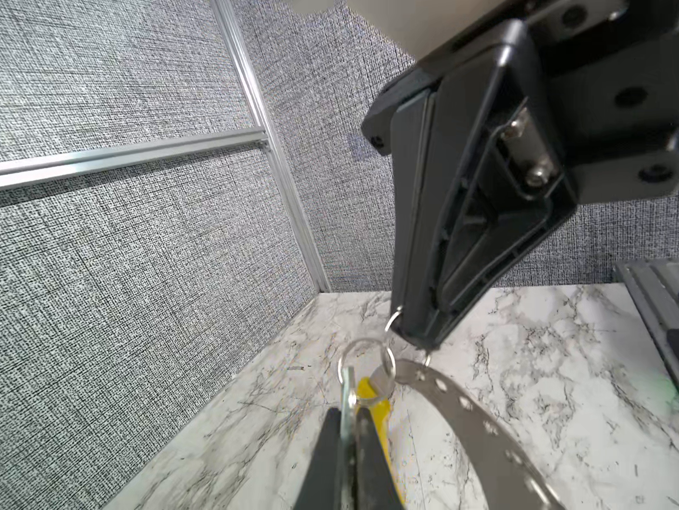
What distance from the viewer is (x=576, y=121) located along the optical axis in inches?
3.70

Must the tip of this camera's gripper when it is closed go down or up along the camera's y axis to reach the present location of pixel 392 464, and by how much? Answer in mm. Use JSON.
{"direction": "down", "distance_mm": 191}

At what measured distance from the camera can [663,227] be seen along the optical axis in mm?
490

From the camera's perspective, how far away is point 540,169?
98 mm

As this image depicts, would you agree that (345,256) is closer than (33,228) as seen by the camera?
No

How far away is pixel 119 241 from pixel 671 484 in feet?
2.615

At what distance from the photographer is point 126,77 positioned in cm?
56.7

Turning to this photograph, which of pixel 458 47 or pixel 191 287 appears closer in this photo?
pixel 458 47

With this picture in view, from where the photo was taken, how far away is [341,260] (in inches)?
34.96

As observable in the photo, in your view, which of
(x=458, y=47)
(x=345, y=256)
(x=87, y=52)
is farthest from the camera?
(x=345, y=256)

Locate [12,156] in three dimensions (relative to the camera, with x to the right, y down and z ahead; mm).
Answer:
(-486, -137, 439)

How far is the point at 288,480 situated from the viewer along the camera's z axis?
37.5 centimetres

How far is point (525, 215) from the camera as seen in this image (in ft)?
0.348

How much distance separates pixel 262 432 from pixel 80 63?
66.9 cm

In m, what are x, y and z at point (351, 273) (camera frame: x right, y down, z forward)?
(0.039, 0.054, 0.890)

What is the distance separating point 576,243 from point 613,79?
629 mm

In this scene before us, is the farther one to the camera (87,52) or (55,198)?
(87,52)

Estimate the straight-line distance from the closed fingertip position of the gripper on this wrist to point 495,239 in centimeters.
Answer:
8.4

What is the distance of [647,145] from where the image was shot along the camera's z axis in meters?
0.085

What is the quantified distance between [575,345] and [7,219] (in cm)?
85.5

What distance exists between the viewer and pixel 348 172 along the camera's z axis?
2.487ft

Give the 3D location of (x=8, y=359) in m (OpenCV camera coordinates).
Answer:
(-0.477, 0.141, 0.418)

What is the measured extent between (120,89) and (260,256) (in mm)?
430

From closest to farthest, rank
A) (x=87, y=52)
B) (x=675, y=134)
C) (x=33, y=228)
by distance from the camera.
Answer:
(x=675, y=134) → (x=33, y=228) → (x=87, y=52)

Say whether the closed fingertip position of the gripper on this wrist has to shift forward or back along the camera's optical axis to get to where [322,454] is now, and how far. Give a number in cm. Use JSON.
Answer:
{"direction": "back", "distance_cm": 2.2}

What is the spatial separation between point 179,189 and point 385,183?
475 millimetres

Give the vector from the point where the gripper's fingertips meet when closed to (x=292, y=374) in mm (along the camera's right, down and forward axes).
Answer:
(-96, 174, 483)
